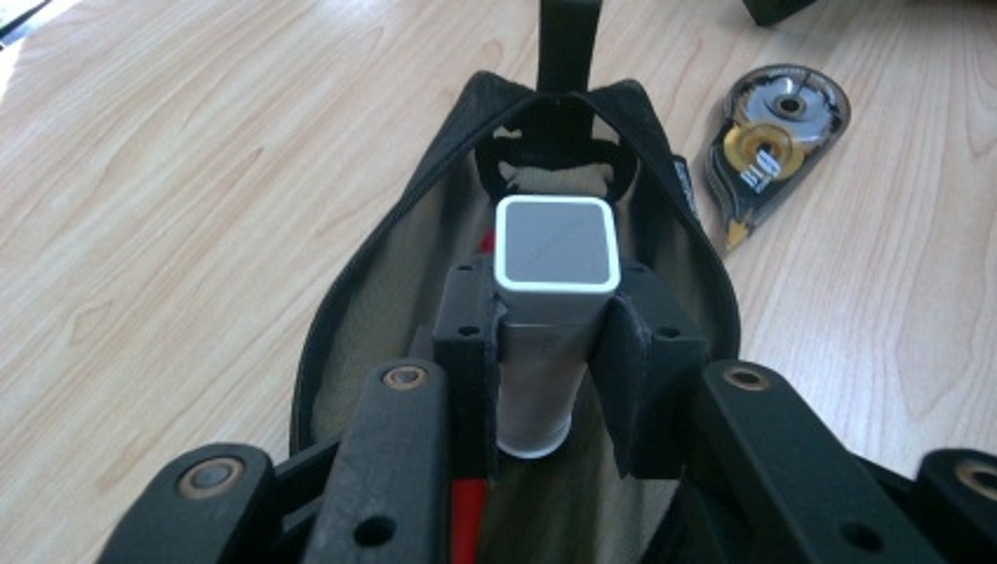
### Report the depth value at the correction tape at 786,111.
21.4 centimeters

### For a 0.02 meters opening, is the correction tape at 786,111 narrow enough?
nope

